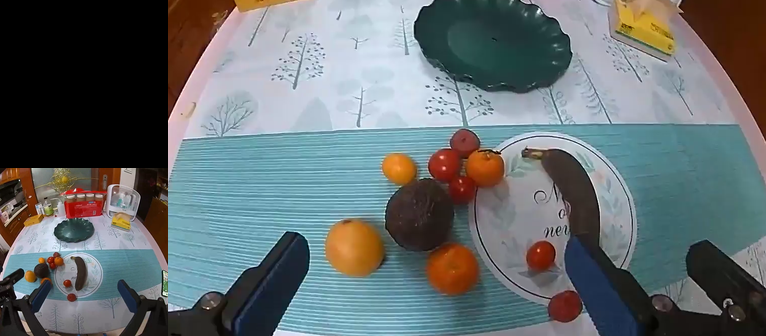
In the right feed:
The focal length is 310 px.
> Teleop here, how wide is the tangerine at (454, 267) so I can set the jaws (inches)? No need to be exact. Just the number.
2
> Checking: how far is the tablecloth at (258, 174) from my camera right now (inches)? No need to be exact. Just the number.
13
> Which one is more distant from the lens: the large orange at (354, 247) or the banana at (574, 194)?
banana
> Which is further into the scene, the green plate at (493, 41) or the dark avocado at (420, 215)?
green plate
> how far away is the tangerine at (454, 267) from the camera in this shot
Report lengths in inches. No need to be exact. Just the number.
10
